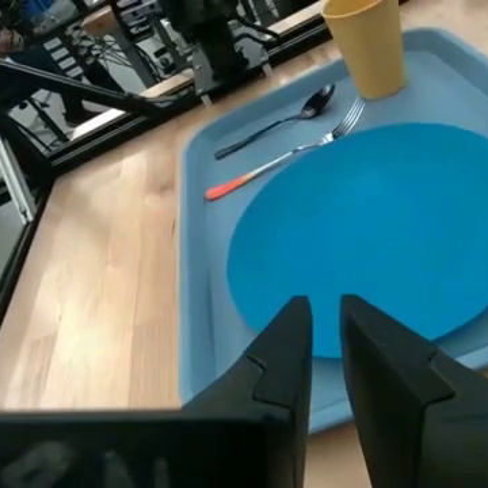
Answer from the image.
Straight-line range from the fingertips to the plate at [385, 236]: 26.0 centimeters.
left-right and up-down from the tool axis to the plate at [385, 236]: 6.5 centimeters to the right, 6.4 centimeters down.
